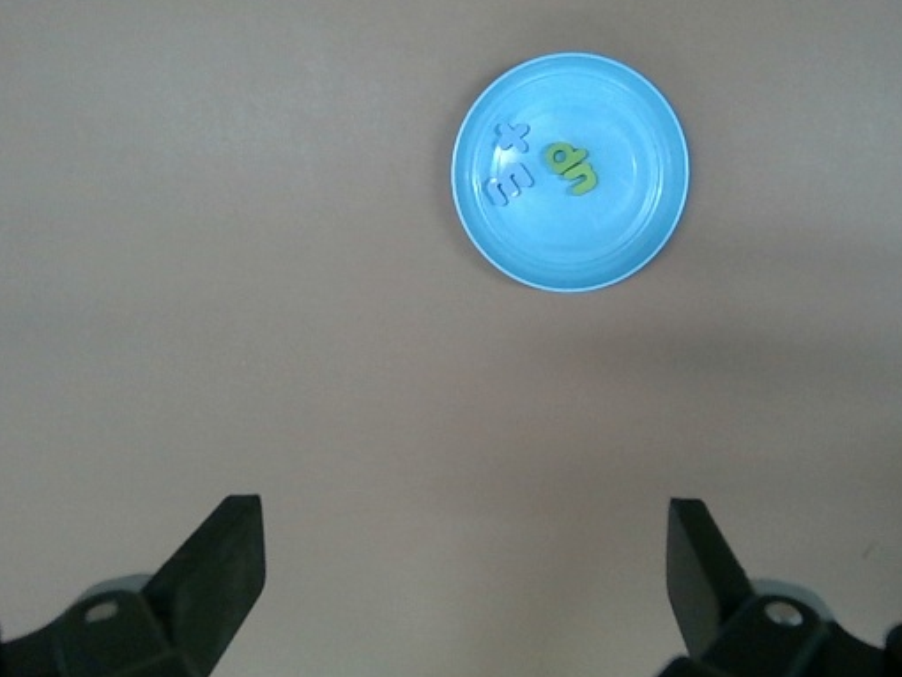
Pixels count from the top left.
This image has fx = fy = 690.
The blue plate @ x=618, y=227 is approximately 0.201 m in width.
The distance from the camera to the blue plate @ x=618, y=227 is 0.600 m.
